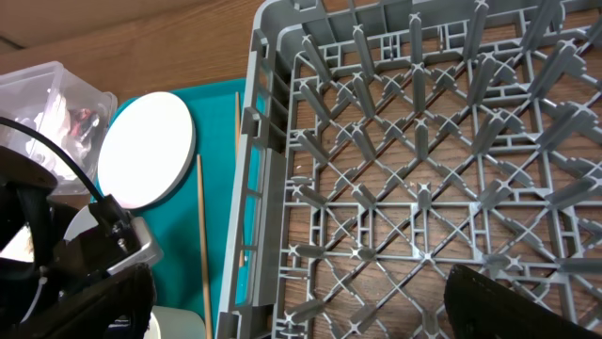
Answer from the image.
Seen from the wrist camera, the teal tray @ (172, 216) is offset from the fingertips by 7.0 inches to the left.
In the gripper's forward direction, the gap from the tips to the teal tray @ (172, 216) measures 11.3 inches.
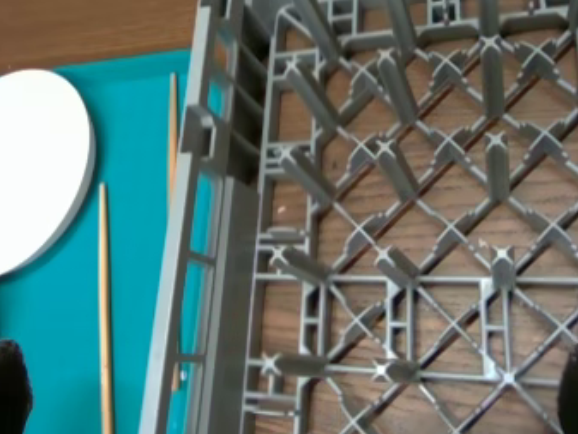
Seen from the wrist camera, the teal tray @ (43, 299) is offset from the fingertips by 7.6 inches to the left.
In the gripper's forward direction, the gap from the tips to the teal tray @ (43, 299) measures 10.8 inches.
